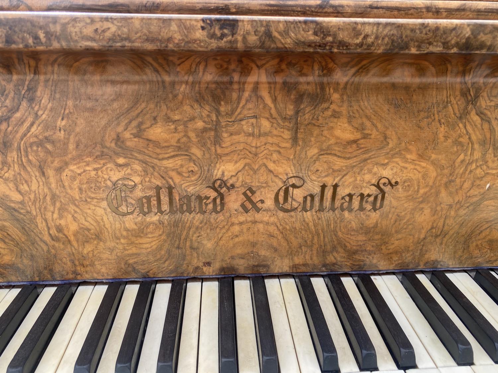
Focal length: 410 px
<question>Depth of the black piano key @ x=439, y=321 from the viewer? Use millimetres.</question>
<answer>315 millimetres.</answer>
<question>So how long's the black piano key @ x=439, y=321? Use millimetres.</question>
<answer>85 millimetres.</answer>
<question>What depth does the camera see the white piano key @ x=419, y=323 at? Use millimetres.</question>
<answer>321 millimetres.</answer>
